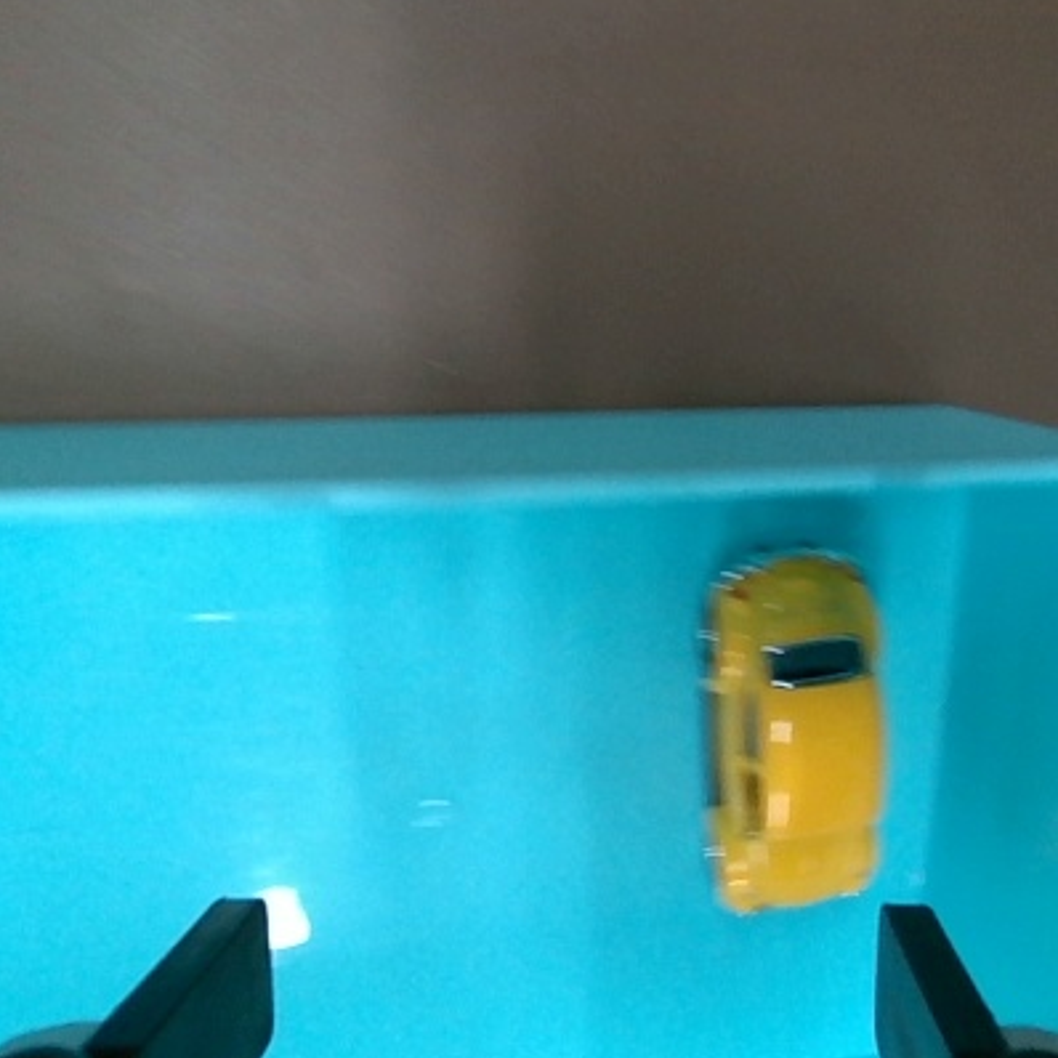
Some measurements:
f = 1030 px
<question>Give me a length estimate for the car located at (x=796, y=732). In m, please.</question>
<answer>About 0.097 m, I think.</answer>
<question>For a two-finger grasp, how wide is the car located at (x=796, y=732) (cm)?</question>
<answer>4.5 cm, roughly.</answer>
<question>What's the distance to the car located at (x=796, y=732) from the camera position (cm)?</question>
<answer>25.9 cm, roughly.</answer>
